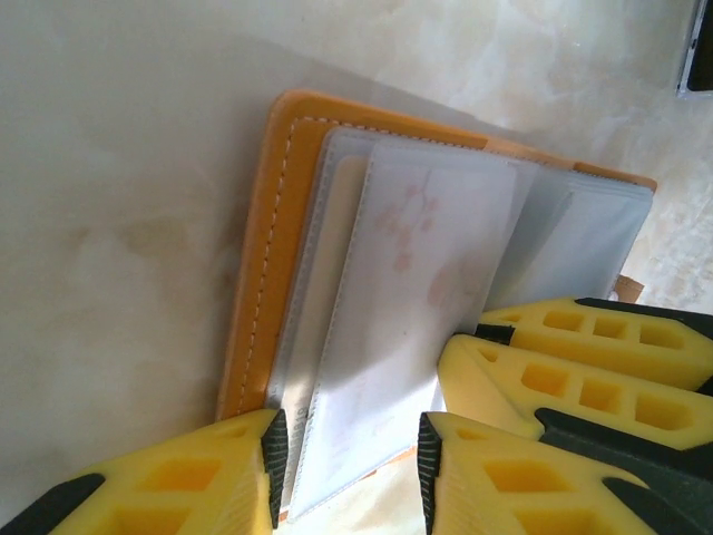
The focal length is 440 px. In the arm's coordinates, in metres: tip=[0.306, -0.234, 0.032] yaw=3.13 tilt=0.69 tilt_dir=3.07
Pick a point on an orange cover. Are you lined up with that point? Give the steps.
Orange cover: at (269, 255)
Going straight down, the gripper lands at: (329, 408)
Gap right in the image: about -0.010 m
Gap up in the image: about 0.041 m
Image right, in the arm's axes = (cos(yaw), sin(yaw)) = (cos(3.13), sin(3.13)) = (-1.000, 0.012)
Image up, in the arm's axes = (-sin(yaw), cos(yaw)) = (-0.012, -1.000)
Move = gap right * image right + gap up * image up = -0.010 * (-1.000, 0.012) + 0.041 * (-0.012, -1.000) = (0.010, -0.041) m
New position = tip + move = (0.306, -0.234) + (0.010, -0.041) = (0.316, -0.275) m
Length of the move = sqrt(0.010^2 + (-0.041)^2) = 0.042 m
Lined up (within 0.02 m)? 0.042 >= 0.02, so no
